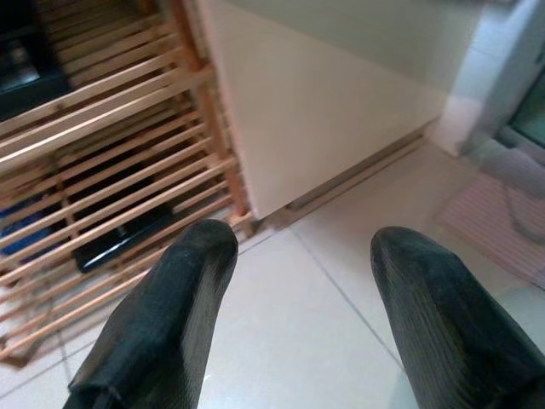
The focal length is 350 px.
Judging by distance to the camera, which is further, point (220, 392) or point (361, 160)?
point (361, 160)

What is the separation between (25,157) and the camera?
1.363 ft

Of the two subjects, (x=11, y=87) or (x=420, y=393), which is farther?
(x=11, y=87)

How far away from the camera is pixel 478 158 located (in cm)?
89.4

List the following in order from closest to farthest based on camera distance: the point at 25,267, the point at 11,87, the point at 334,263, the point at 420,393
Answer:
the point at 420,393 < the point at 11,87 < the point at 25,267 < the point at 334,263

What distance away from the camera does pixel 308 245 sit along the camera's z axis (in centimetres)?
82.1

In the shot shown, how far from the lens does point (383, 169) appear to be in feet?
2.990

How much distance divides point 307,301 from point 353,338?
4.74 inches

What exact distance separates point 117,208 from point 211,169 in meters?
0.194

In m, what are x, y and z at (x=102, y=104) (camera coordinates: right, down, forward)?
(-0.232, -0.137, 0.458)

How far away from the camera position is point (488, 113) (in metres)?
0.874

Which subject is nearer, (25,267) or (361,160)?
(25,267)

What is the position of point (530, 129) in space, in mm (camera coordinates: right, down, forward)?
(682, -207, 906)

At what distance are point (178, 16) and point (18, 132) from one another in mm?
260

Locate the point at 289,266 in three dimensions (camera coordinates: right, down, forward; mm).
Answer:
(32, 140, 799)

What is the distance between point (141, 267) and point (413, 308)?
0.804 m

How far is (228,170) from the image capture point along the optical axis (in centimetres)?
69.3

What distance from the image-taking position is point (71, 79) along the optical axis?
492 millimetres

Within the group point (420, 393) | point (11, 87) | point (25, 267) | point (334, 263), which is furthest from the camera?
point (334, 263)

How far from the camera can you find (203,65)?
471 mm

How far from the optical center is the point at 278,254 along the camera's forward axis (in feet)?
2.683

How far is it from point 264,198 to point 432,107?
0.501 metres

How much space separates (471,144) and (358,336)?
0.609 meters
